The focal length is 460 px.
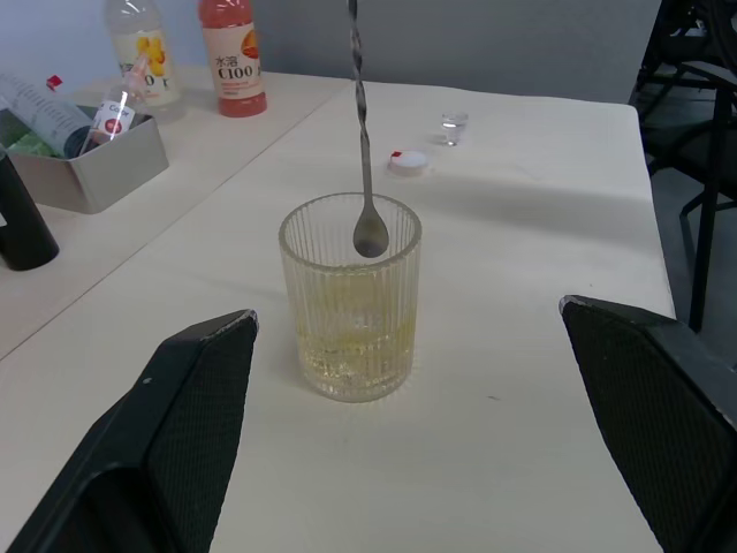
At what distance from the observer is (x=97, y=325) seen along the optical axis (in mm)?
302

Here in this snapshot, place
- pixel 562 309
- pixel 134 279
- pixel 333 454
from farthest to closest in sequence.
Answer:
pixel 134 279 → pixel 333 454 → pixel 562 309

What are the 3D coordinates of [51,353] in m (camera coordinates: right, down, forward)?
(-0.200, 0.048, 0.285)

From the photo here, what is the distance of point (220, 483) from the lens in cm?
7.7

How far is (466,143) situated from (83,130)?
39.9 centimetres

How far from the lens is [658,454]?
0.069 metres

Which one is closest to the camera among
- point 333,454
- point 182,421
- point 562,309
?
point 182,421

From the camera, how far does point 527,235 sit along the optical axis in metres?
0.369

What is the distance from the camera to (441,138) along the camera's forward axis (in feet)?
1.709

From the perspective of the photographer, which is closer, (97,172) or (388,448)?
(388,448)

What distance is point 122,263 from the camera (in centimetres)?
35.8

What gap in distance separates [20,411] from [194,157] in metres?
0.331

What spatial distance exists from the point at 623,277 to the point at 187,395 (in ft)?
1.095

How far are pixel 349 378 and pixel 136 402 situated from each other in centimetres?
19.4

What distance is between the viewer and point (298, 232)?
9.42 inches

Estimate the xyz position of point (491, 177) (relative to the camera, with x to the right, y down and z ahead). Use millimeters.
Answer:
(118, -96, 442)

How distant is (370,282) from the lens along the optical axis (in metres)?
0.219

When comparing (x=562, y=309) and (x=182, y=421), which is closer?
(x=182, y=421)

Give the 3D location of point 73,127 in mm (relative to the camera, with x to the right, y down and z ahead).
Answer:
(-298, -151, 455)

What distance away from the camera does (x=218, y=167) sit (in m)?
0.485

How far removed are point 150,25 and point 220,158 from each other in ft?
0.632

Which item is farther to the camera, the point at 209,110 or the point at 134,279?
the point at 209,110
